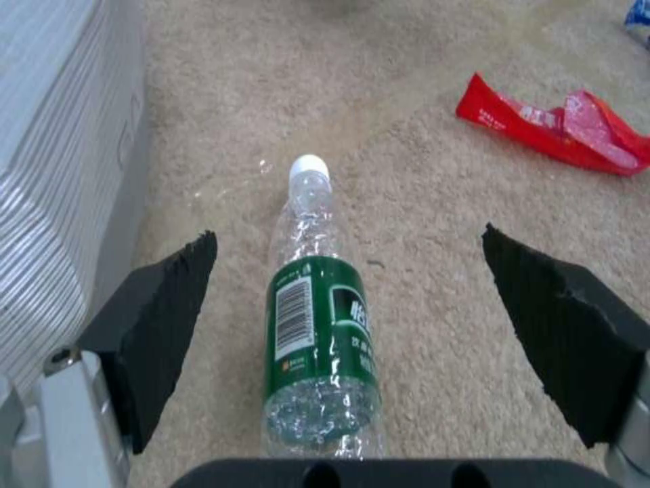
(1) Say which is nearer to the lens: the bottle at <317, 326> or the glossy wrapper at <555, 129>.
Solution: the bottle
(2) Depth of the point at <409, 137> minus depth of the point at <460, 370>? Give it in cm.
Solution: about 11.8cm
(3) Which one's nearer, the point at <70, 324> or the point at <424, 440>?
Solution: the point at <70, 324>
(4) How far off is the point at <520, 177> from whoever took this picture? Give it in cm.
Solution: about 34.6cm
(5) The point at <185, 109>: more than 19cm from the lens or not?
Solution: yes
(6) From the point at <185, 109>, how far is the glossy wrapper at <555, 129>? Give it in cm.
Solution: about 39.3cm
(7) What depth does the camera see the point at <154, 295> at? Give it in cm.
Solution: about 8.6cm
